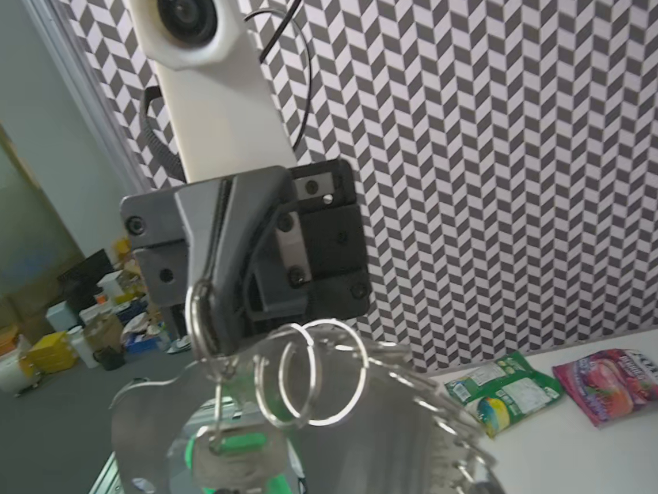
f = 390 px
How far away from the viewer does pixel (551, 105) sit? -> ~57.7cm
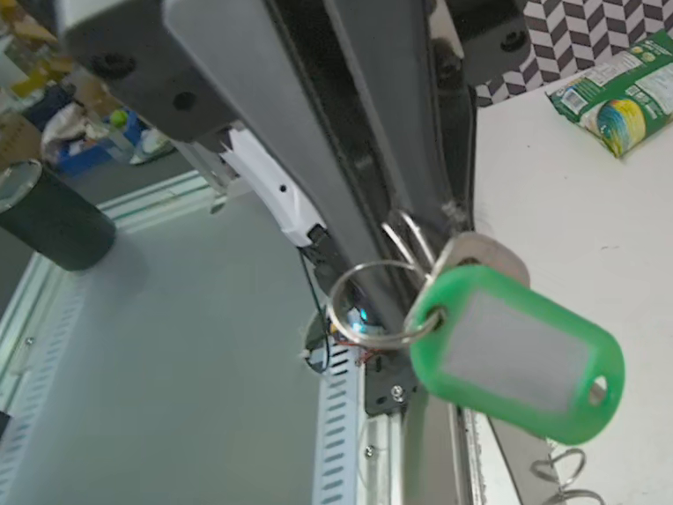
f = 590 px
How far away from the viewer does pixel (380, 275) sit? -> ~10.7cm
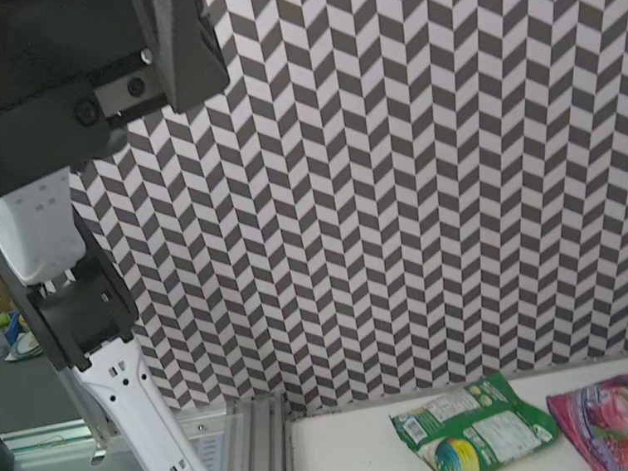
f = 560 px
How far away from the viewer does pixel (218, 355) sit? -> ~73.9cm
